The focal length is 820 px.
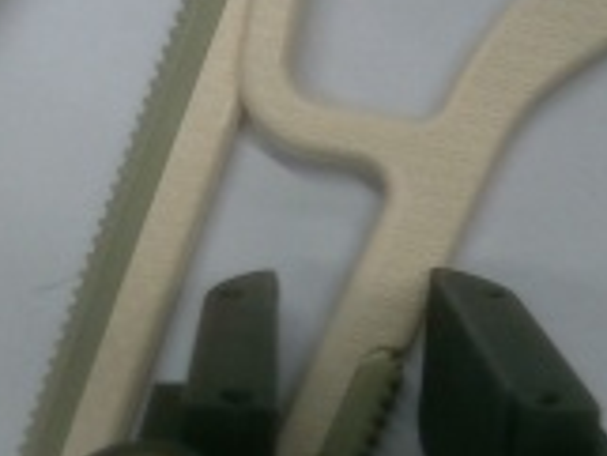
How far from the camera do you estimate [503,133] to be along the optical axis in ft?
0.361

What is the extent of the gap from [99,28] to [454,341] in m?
0.066

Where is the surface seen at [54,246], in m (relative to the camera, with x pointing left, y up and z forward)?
(0.034, -0.003, 0.111)

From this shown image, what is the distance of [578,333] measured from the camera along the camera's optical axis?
107 mm

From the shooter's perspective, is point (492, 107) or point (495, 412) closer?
point (495, 412)

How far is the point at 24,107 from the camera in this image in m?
0.113

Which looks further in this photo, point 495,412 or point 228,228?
point 228,228

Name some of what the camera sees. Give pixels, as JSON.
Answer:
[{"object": "top hanger", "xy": [458, 130]}]

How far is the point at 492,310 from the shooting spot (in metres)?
0.082

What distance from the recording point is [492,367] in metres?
0.073

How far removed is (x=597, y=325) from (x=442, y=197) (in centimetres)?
2.6

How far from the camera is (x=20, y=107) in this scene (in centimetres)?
11.3

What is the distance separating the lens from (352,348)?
0.093 meters

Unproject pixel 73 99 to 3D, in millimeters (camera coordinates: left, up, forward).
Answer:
(32, 17, 113)

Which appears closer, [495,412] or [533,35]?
[495,412]

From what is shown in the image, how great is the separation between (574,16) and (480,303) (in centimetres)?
4.9

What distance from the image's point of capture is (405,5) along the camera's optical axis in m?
0.112

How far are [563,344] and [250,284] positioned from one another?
0.041 meters
